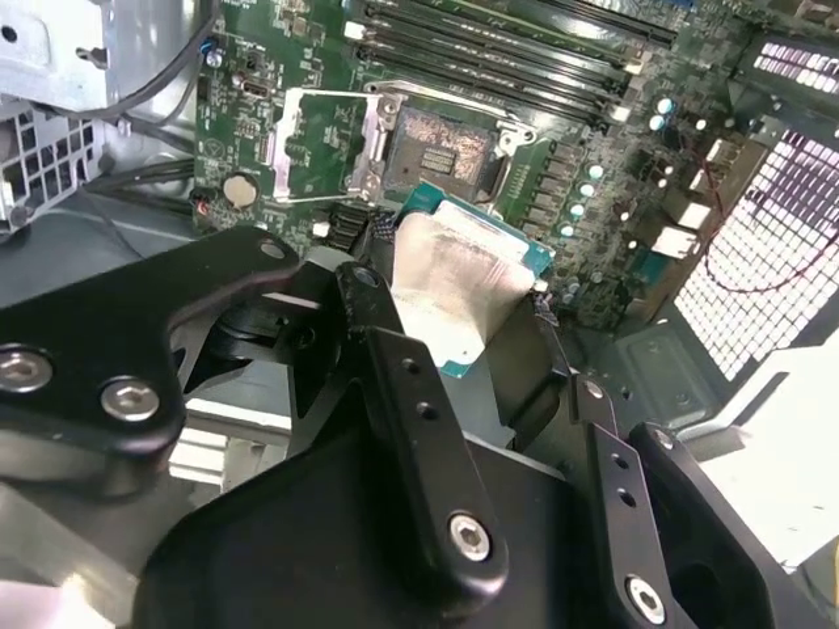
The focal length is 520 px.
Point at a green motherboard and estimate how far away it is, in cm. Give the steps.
Position in the image: (557, 114)
Edges: (215, 49), (694, 173)
Apparent size = sqrt((694 - 215)**2 + (173 - 49)**2) = 495 px
Actual size ~ 28.3 cm
Depth = focal length * actual size / apparent size = 520 * 28.3 / 495 = 29.7 cm
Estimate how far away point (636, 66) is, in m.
0.26
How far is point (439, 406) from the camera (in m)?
0.08
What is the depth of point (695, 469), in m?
0.10
